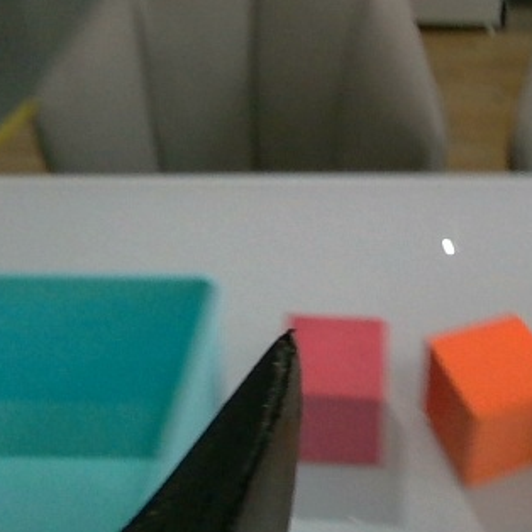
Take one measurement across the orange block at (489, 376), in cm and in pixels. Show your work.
Real span ≈ 8.1 cm
Edges: (470, 328), (524, 465)
Span in pixels = √((524 - 470)² + (465 - 328)²) = 147 px
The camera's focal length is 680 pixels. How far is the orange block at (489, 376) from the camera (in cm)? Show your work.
Distance from the camera = focal length · real span / span in pixels = 680 · 8.1 / 147 = 37.5 cm
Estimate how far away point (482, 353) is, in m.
0.37
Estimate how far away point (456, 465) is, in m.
0.37
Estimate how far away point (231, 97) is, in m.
0.81
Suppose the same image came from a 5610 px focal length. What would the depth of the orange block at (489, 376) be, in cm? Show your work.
Distance from the camera = focal length · real span / span in pixels = 5610 · 8.1 / 147 = 309.1 cm
